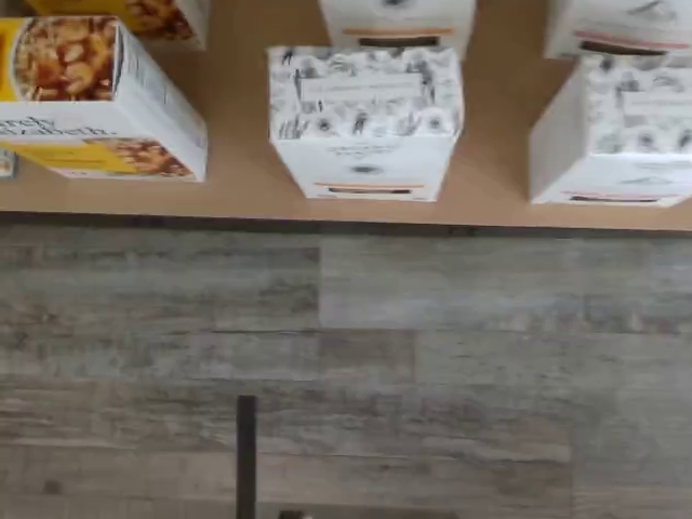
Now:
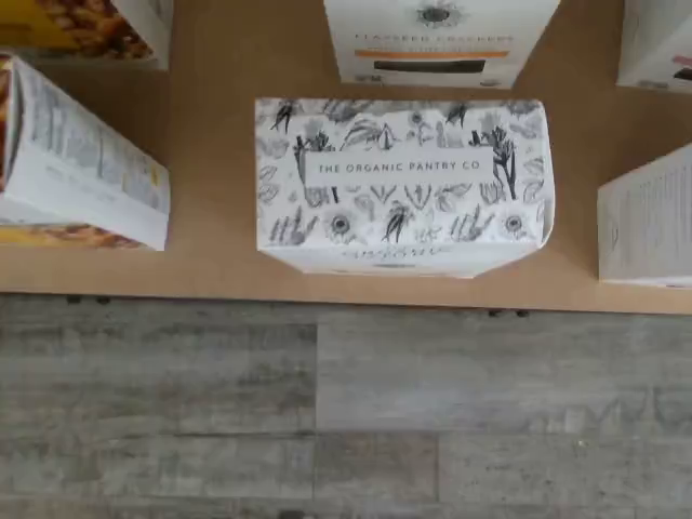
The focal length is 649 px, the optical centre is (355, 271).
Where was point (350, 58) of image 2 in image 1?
[341, 37]
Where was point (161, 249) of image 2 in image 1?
[202, 180]
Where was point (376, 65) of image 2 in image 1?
[361, 42]
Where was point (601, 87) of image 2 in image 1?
[533, 57]
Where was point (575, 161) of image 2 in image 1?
[513, 113]
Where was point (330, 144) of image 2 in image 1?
[317, 73]
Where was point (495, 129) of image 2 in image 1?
[422, 62]
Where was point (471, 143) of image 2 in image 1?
[407, 71]
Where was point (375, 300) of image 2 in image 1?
[362, 218]
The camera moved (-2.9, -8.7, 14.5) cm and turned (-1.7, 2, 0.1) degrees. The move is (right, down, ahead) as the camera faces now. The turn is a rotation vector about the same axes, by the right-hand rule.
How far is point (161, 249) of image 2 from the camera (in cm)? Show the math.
Match in image 1: (202, 180)
Lens distortion: small
With the camera's turn undone = (202, 180) rotated by (1.7, -2, -0.1) degrees = (177, 160)
Shift in y = 160 - 249 = -89 px
Pixels from centre = 160 - 271 = -111 px
Depth = (focal length × move down - pixels from centre × move ahead) / shift = (649 × (-8.7) - (-111) × 14.5) / (-89) = (-5646.3 - (-1609.5)) / (-89) = -4036.8 / (-89) = 45.4 cm
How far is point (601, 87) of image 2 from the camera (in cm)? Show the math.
Match in image 1: (533, 57)
Lens distortion: small
With the camera's turn undone = (533, 57) rotated by (1.7, -2, -0.1) degrees = (510, 37)
Shift in x = 510 - 601 = -91 px
Pixels from centre = 510 - 355 = 155 px
Depth = (focal length × move right - pixels from centre × move ahead) / shift = (649 × (-2.9) - 155 × 14.5) / (-91) = (-1882.1 - 2247.5) / (-91) = -4129.6 / (-91) = 45.4 cm
